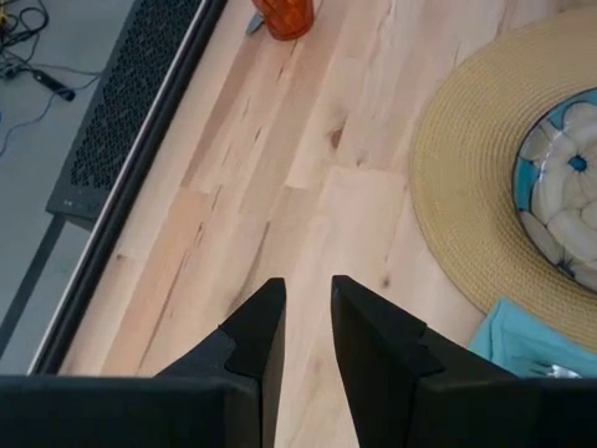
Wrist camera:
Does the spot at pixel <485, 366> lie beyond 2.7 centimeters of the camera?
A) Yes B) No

A

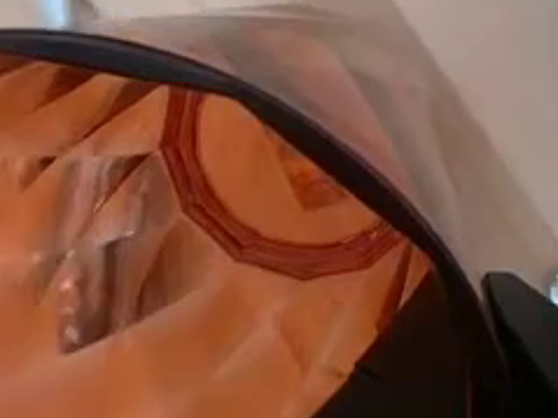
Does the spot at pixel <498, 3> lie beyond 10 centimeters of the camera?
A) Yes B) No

A

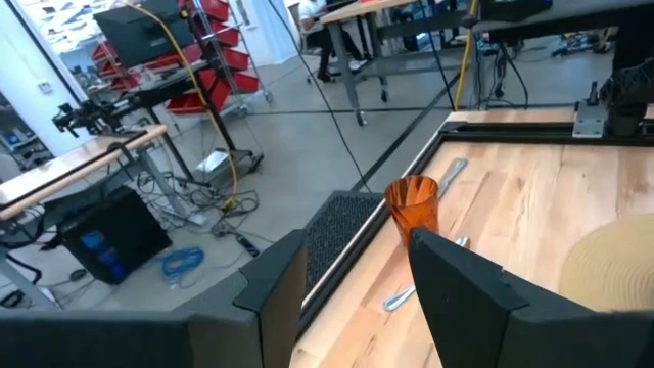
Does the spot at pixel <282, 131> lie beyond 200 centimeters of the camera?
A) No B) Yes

B

